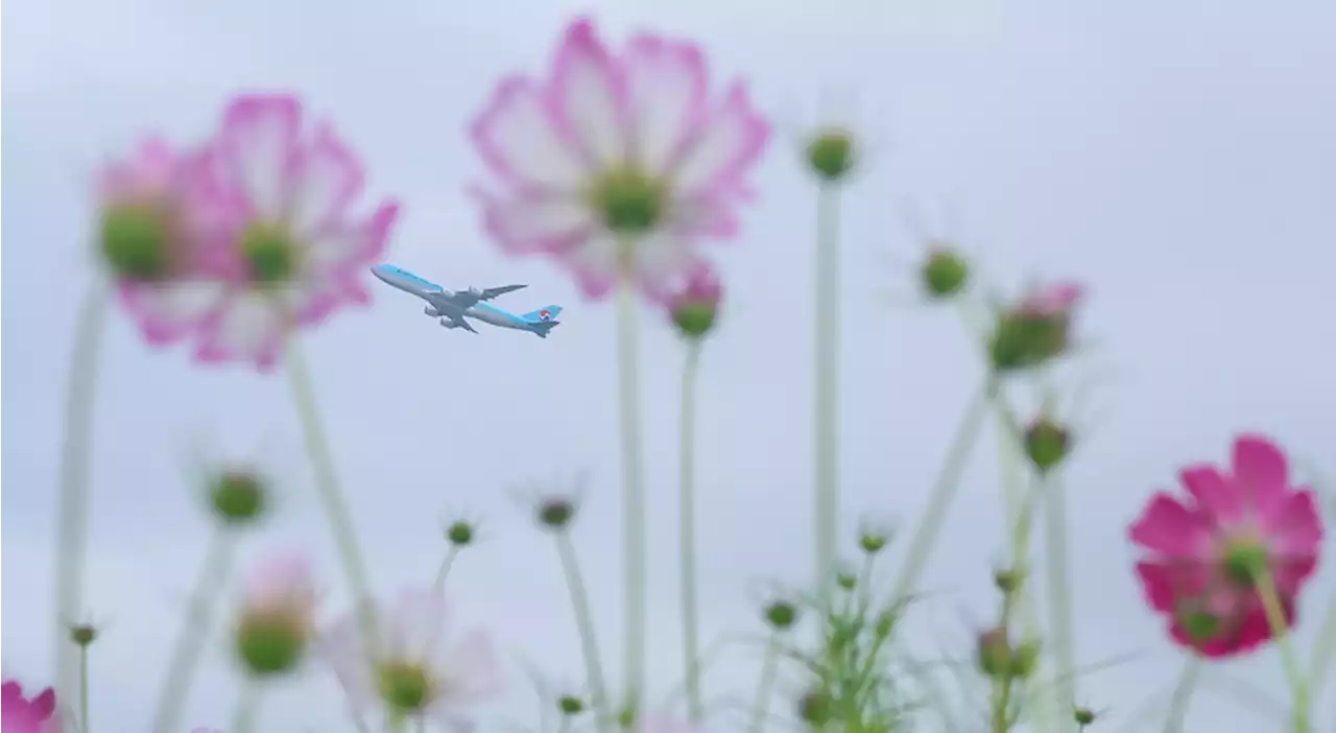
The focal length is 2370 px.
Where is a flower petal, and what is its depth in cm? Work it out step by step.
Pixel: (591, 95)
Endpoints: (572, 23), (610, 166)
Span in the image = √((610 − 572)² + (166 − 23)²) = 148 px
Physical span ≈ 3.3 cm
Depth = focal length × physical span / span in the image = 2370 × 3.3 / 148 = 52.8 cm
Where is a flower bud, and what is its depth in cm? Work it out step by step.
Pixel: (276, 615)
Endpoints: (263, 676), (287, 556)
Span in the image = √((287 − 263)² + (676 − 556)²) = 122 px
Physical span ≈ 3.0 cm
Depth = focal length × physical span / span in the image = 2370 × 3.0 / 122 = 58.3 cm
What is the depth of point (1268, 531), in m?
0.717
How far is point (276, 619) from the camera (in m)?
0.571
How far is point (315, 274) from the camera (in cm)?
52.1
